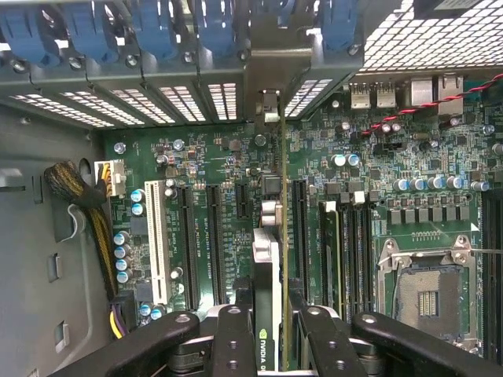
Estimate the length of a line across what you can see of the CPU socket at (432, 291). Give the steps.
Real size: about 7.7 cm
Endpoints: (377, 293), (476, 291)
Apparent size = sqrt((476 - 377)^2 + (293 - 291)^2) = 99 px
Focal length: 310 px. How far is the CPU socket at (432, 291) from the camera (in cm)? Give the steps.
Distance = focal length * real size / apparent size = 310 * 7.7 / 99 = 24.1 cm
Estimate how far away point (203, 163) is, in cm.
22.3
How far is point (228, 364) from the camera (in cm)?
7.4
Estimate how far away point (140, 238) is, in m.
0.22
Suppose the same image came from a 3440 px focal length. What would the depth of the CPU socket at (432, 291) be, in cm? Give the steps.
Distance = focal length * real size / apparent size = 3440 * 7.7 / 99 = 267.6 cm
